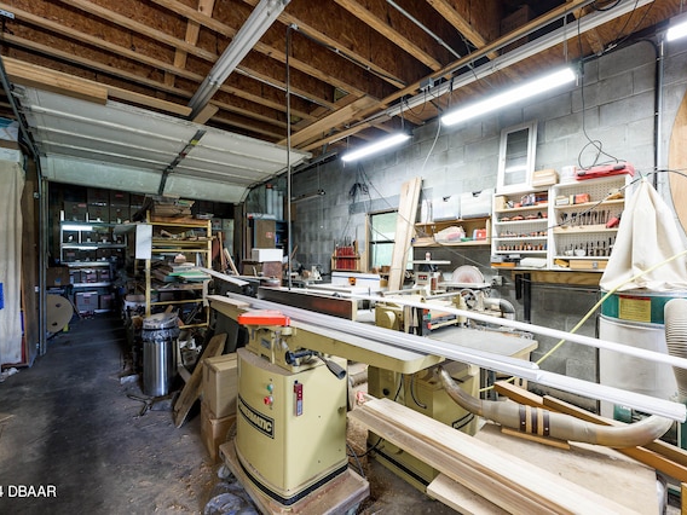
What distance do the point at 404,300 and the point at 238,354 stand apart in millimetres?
978

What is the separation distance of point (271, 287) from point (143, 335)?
4.94ft

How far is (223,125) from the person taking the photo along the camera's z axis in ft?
13.5

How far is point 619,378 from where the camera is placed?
2127 mm

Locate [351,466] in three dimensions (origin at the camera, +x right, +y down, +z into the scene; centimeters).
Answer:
(5, 137, 203)

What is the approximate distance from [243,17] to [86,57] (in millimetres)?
1444

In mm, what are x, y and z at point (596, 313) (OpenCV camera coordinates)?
(2342, 520, 2844)

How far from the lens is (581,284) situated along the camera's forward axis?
291 cm

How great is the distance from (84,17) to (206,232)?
8.92 ft

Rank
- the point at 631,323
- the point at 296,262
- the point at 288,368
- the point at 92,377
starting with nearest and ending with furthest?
the point at 288,368 → the point at 631,323 → the point at 92,377 → the point at 296,262

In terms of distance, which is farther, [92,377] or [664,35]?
[92,377]

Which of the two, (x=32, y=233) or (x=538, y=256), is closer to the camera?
(x=538, y=256)

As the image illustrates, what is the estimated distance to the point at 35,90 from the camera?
97.2 inches

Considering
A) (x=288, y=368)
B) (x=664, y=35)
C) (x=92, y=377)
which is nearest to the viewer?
(x=288, y=368)

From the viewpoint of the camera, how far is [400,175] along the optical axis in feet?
15.2

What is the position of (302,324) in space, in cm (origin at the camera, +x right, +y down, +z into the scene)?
(-19, 31, 144)

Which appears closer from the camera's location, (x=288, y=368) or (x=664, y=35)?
(x=288, y=368)

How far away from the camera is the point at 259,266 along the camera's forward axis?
4917 millimetres

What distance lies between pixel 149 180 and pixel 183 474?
13.7 ft

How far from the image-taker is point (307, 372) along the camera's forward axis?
1.52 m

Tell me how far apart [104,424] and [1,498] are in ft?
2.34

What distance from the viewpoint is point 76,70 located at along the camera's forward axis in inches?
111

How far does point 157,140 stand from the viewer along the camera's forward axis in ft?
11.4
